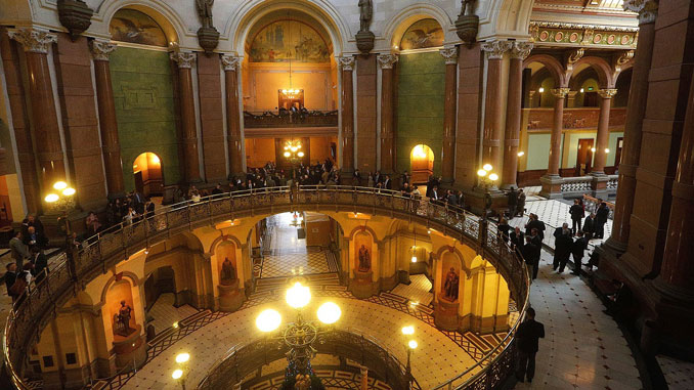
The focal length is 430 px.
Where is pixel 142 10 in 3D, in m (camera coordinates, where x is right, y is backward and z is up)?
(-7.94, -16.53, 7.16)

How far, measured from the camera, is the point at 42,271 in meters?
9.41

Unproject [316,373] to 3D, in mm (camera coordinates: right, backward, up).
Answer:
(-1109, -15617, -6540)

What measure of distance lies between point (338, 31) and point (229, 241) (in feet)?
34.1

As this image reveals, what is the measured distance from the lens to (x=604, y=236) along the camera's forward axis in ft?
44.4

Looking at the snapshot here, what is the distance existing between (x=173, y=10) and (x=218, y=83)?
3.25 metres

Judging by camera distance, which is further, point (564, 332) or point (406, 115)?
point (406, 115)

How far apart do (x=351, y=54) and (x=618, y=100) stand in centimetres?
1615

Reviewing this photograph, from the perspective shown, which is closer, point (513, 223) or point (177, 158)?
point (513, 223)

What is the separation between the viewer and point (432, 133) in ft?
61.6

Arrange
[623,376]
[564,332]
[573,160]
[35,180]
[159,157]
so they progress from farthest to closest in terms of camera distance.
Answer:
1. [573,160]
2. [159,157]
3. [35,180]
4. [564,332]
5. [623,376]

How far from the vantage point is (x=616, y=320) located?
8.45 metres

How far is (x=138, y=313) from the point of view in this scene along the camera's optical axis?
15.3 m

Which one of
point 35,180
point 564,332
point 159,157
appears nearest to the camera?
point 564,332

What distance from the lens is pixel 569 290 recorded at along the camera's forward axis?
32.3 feet

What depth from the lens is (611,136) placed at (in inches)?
945

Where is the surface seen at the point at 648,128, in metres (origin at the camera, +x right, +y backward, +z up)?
(5.99, -8.45, 1.32)

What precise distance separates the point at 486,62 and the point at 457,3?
2.60m

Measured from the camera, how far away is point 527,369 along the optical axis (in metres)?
6.68

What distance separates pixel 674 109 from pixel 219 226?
15.1m

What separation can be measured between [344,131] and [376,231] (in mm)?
5051

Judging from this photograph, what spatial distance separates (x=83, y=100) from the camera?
46.8 ft

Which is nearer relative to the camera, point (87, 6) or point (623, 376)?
point (623, 376)
